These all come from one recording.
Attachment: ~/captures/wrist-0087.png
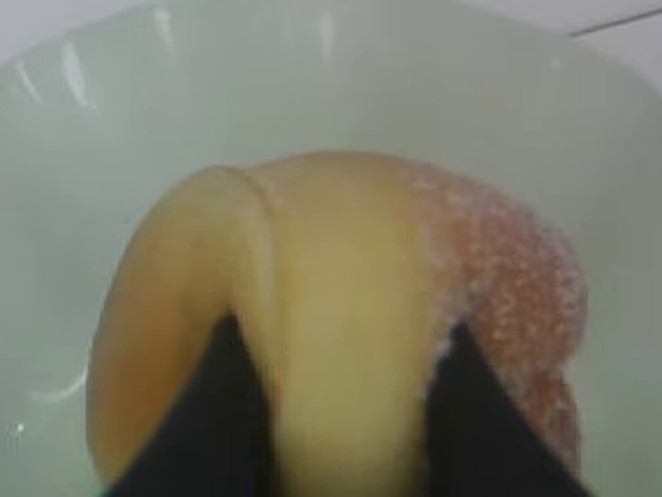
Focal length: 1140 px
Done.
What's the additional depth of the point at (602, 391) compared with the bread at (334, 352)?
The front-to-back separation from the bread at (334, 352) back to the point at (602, 391) is 15.8 centimeters.

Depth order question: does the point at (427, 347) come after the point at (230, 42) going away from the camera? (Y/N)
N

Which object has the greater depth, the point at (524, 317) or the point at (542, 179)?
Measured from the camera, the farther of the point at (524, 317) and the point at (542, 179) is the point at (542, 179).

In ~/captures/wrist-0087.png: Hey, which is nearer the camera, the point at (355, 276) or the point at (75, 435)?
Looking at the point at (355, 276) and the point at (75, 435), the camera sits closer to the point at (355, 276).

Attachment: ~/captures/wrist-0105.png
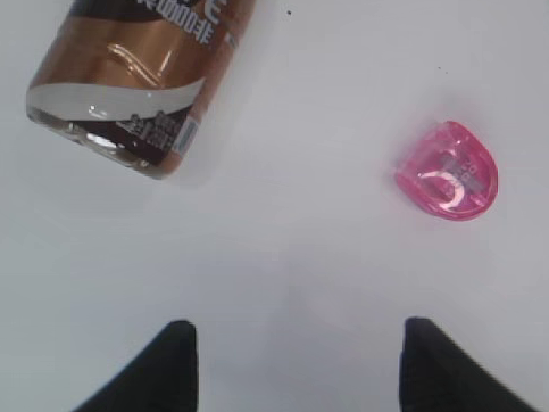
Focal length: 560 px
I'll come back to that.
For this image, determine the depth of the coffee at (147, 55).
The coffee at (147, 55) has a depth from the camera of 18.4 centimeters.

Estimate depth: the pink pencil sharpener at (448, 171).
The distance from the camera to the pink pencil sharpener at (448, 171) is 24.1 centimeters.

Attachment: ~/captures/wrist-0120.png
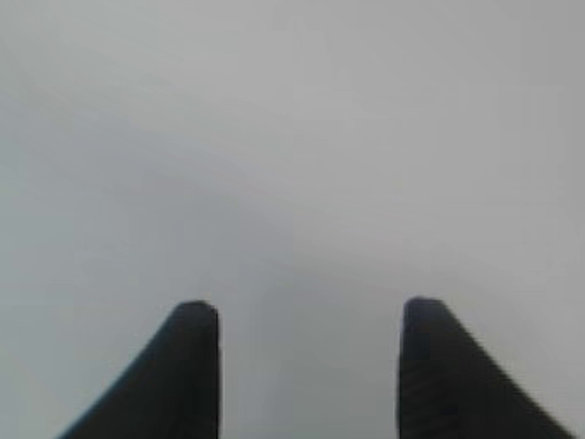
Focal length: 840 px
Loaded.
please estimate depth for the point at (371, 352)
The point at (371, 352) lies at roughly 29.5 centimeters from the camera.

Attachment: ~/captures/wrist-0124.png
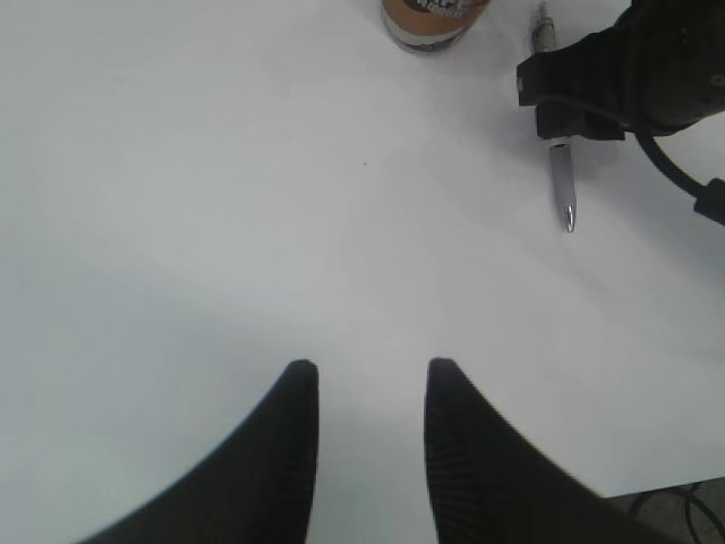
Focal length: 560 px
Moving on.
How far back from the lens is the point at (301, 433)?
The depth of the point at (301, 433) is 9.6 centimeters.

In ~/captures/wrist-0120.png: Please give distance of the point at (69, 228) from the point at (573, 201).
The real-world distance between the point at (69, 228) and the point at (573, 201) is approximately 17.3 centimeters.

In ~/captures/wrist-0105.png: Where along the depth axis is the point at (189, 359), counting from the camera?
The range from the camera to the point at (189, 359) is 11.0 centimeters.

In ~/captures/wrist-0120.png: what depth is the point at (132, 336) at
In camera coordinates, the point at (132, 336) has a depth of 28.9 centimeters.

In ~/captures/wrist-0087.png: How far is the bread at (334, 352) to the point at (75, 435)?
distance from the bread at (334, 352) to the point at (75, 435) is roughly 18.4 centimeters

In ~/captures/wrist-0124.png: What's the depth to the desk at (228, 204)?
The camera is separated from the desk at (228, 204) by 32.1 centimeters.

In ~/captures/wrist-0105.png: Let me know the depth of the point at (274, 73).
The point at (274, 73) has a depth from the camera of 24.7 centimeters.

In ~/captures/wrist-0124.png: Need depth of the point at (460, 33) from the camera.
The point at (460, 33) appears at a camera distance of 33.4 centimeters.

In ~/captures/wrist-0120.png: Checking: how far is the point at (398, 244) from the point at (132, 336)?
The segment joining the point at (398, 244) and the point at (132, 336) has a length of 9.5 centimeters.

